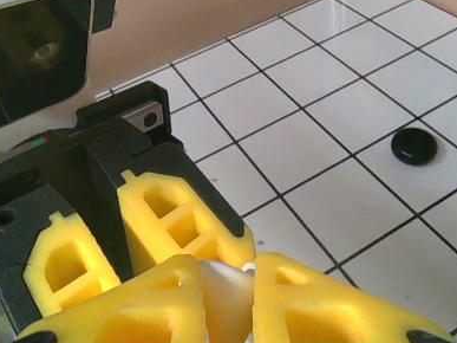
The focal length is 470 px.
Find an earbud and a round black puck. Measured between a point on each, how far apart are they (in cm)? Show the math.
Earbud: pixel (222, 302), depth ~ 9.1 cm
Round black puck: pixel (415, 146), depth ~ 51.6 cm
Gap in the image plane ~ 21.7 cm
Depth gap = 51.6 - 9.1 = 42.5 cm
Distance = sqrt(gap in the image plane**2 + depth gap**2) = sqrt(21.7**2 + 42.5**2) = 47.7 cm
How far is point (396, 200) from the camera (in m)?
0.486
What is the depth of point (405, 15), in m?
0.723
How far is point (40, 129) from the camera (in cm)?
15.7
